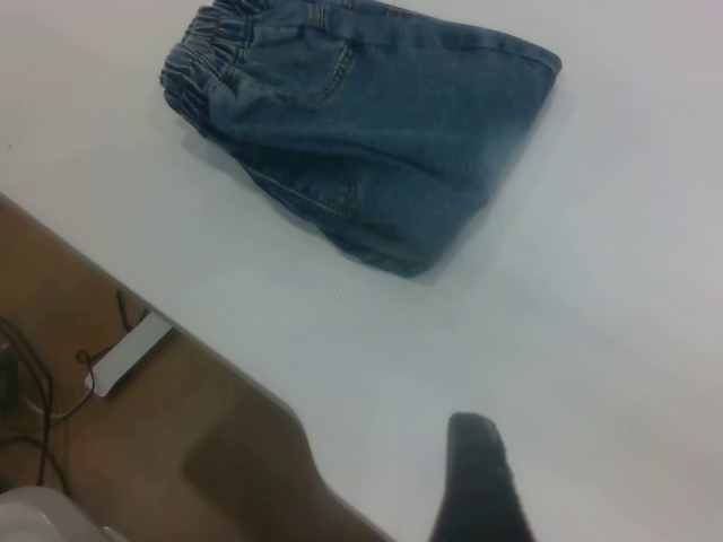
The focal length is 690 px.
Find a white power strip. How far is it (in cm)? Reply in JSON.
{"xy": [127, 351], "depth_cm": 146.3}
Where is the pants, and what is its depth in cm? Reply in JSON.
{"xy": [374, 123], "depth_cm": 46.9}
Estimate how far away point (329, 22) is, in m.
0.52
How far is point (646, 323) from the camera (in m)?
0.44
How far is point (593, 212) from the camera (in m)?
0.49
